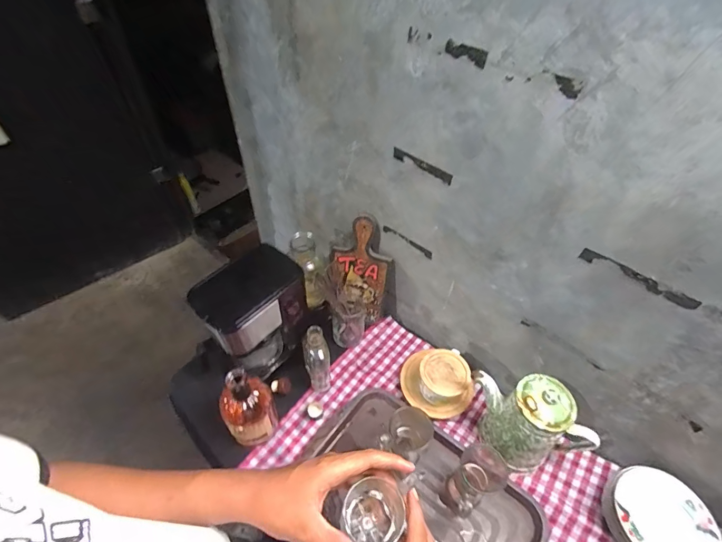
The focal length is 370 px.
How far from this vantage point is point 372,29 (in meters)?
0.585

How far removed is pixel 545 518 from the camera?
2.184 feet

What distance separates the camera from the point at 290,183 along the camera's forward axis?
3.282 ft

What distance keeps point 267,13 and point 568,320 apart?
79.3 cm

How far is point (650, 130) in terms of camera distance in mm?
417

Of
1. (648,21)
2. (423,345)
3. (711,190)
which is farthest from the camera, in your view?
(423,345)

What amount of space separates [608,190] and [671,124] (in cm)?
9.5

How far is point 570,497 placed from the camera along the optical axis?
2.281 ft

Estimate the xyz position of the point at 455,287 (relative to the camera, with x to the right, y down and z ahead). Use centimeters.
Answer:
(19.6, 3.3, 77.9)

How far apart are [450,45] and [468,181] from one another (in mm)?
198

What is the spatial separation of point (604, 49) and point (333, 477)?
1.706 ft

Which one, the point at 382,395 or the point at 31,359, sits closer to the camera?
the point at 382,395

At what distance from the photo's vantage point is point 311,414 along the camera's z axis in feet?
2.595

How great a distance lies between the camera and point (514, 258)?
641mm

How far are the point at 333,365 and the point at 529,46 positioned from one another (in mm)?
704

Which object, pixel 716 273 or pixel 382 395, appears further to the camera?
pixel 382 395

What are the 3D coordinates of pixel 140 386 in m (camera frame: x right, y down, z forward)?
(-1.062, 0.554, 1.802)

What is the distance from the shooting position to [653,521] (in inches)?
23.87

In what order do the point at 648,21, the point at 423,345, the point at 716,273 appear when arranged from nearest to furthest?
the point at 648,21 < the point at 716,273 < the point at 423,345

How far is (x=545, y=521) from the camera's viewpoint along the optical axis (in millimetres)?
661

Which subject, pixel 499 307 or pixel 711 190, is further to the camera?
pixel 499 307

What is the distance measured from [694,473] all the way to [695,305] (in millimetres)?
350

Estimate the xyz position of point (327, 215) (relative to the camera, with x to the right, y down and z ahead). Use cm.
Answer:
(-8.6, -14.0, 95.0)
